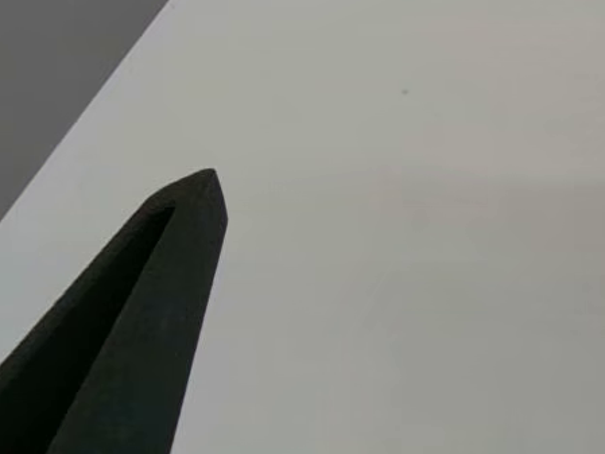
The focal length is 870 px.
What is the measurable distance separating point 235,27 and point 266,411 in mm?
314

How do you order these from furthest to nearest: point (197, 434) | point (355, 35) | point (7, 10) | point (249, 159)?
1. point (7, 10)
2. point (355, 35)
3. point (249, 159)
4. point (197, 434)

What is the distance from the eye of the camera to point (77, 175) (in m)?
0.469

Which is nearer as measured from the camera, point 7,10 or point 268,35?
point 268,35

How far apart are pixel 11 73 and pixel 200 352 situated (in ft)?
1.974

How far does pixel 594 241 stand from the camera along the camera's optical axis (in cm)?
40.6

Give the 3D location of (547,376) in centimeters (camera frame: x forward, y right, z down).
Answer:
(34.5, 10.0, 6.2)

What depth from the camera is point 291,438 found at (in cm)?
33.6

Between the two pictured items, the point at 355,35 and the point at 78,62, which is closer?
the point at 355,35

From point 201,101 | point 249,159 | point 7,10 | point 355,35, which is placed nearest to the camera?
point 249,159

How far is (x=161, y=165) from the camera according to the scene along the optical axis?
0.476 m

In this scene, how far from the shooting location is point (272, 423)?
342 millimetres

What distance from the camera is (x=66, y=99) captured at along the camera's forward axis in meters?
0.900

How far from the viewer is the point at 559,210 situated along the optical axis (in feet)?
1.398

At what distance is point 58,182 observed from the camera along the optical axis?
1.525 ft

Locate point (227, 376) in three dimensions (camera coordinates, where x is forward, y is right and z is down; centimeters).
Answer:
(36.2, -2.8, 6.0)

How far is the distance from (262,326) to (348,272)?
48mm

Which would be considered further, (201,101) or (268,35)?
(268,35)

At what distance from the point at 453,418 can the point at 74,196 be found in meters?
0.225

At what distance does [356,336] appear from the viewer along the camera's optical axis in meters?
0.373

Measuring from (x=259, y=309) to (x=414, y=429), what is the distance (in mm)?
93

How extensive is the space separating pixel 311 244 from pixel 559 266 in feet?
0.385

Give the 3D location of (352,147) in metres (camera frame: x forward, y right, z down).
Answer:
(0.478, 0.028, -0.043)
